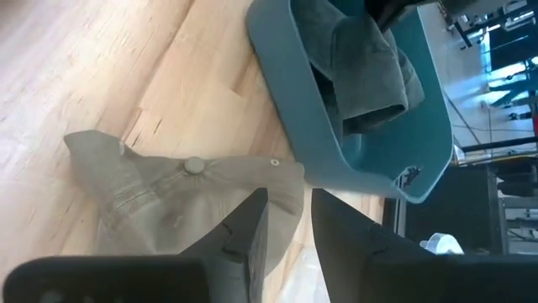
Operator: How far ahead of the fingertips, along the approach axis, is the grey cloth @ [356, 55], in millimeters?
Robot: ~192 mm
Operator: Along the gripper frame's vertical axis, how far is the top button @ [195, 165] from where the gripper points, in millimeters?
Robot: 33 mm down
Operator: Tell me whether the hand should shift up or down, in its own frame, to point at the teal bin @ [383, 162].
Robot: down
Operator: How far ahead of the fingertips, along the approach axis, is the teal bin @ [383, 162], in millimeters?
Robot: ~246 mm
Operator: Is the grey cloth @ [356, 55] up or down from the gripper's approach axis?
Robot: up
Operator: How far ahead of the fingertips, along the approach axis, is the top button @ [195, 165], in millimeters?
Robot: ~113 mm
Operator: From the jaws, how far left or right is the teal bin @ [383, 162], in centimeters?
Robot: 14.8 cm right
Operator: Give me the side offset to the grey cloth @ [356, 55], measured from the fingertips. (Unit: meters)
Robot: 0.078 m right
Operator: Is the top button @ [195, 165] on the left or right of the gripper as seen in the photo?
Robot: left
